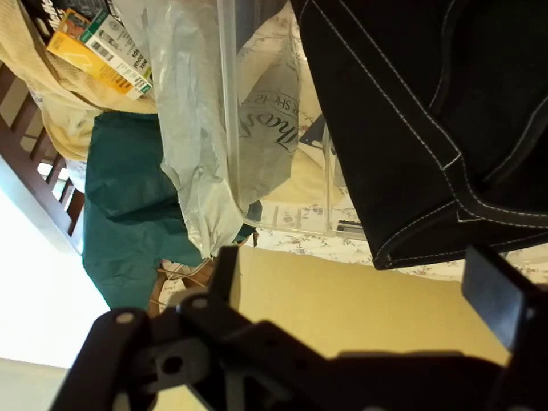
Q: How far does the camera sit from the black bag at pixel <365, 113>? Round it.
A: 42 cm.
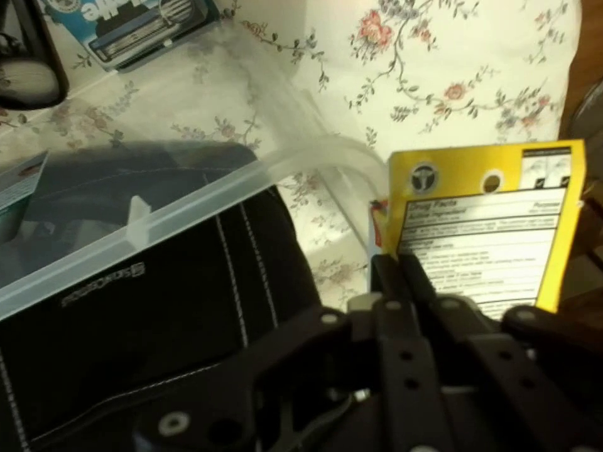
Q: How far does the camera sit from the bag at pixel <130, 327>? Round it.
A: 36 cm.
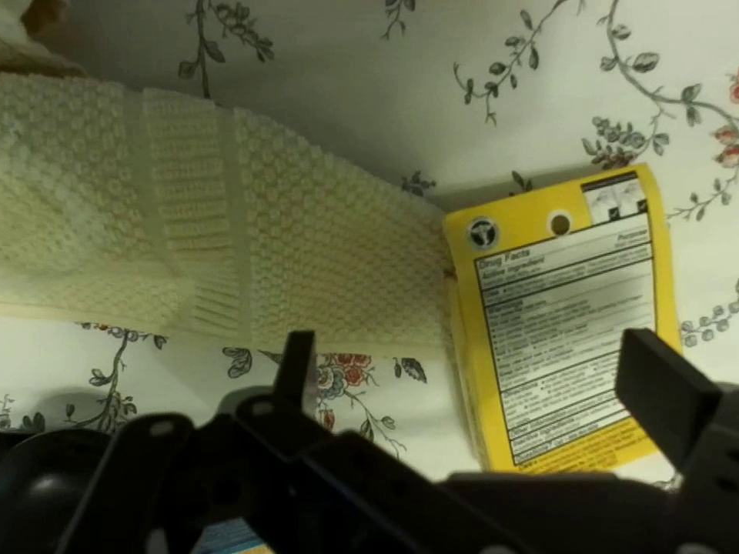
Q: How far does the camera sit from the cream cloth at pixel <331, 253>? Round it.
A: 19 cm.
